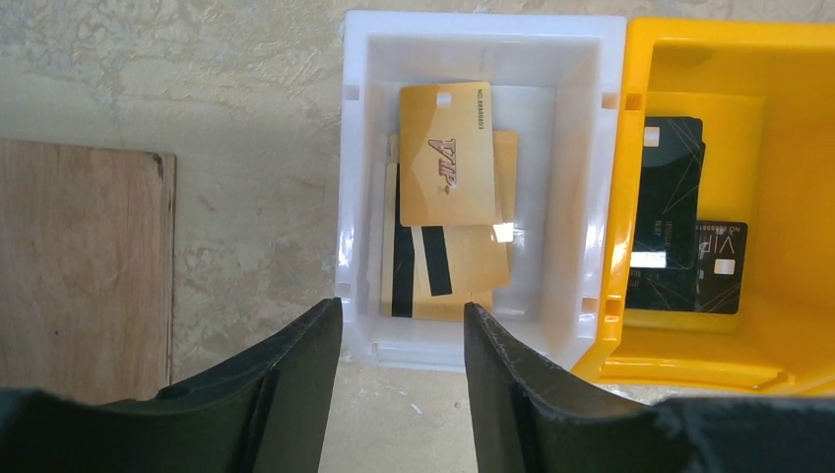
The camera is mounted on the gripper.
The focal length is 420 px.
Along the gripper's pointing direction, the gold-tan card at <447, 171> lies ahead of the fingertips by 4.5 inches.
The sideways correction needed to align the end effector with the wooden board at <85, 196> is 8.3 inches left.
For the fingertips to be even with the wooden board at <85, 196>, the arm must advance 4.8 inches.
Laterally, the gold-tan card at <447, 171> lies away from the gripper tips by 0.9 inches right.
